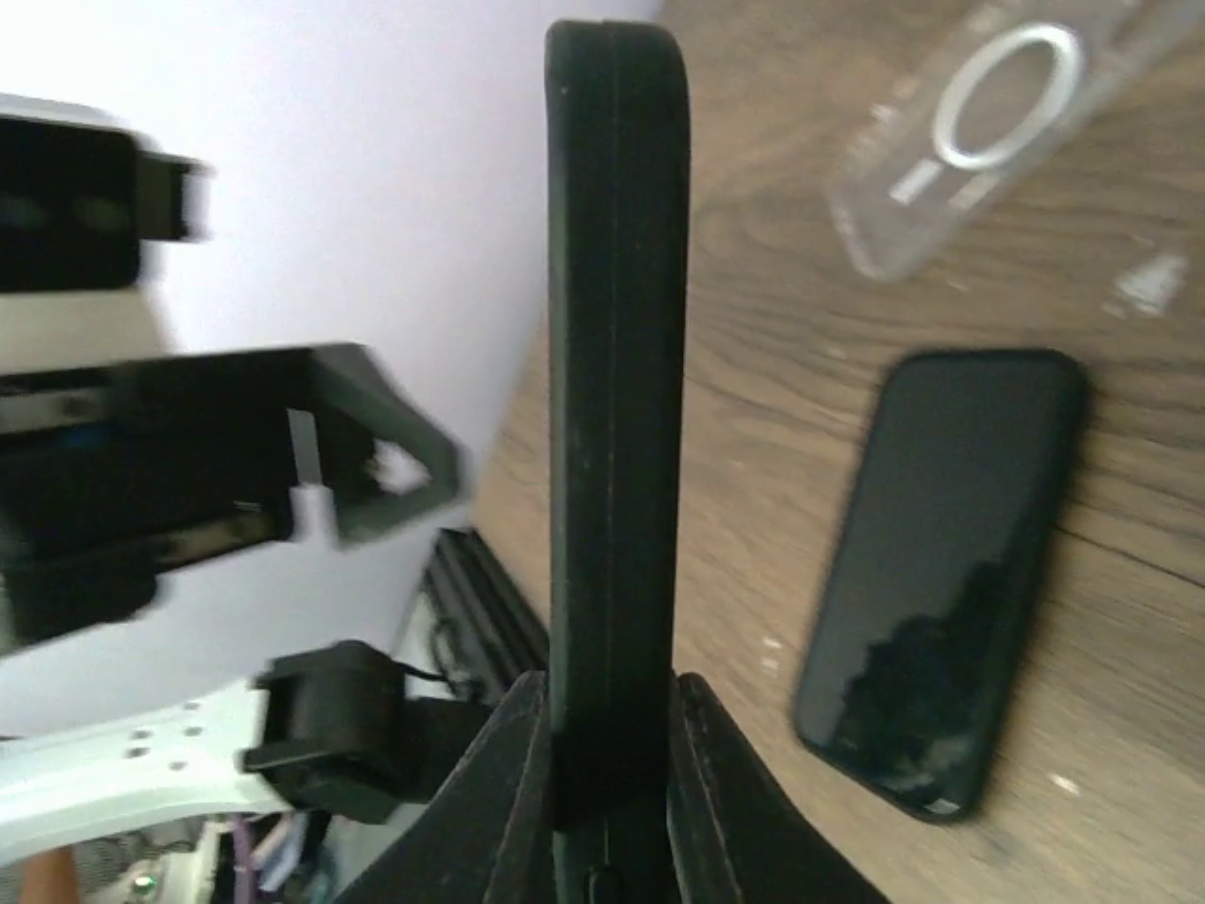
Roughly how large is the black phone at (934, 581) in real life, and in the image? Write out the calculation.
Actual span ≈ 14.9 cm
Edge pixels: (876, 792), (998, 351)
Span in pixels = sqrt((998 - 876)^2 + (792 - 351)^2) = 458 px
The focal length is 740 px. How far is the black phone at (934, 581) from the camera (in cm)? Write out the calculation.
Depth = focal length * actual span / span in pixels = 740 * 14.9 / 458 = 24.1 cm
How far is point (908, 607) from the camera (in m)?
0.244
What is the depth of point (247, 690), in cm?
41.4
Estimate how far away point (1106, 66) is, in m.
0.248
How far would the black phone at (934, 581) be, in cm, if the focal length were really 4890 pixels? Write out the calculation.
Depth = focal length * actual span / span in pixels = 4890 * 14.9 / 458 = 159.1 cm
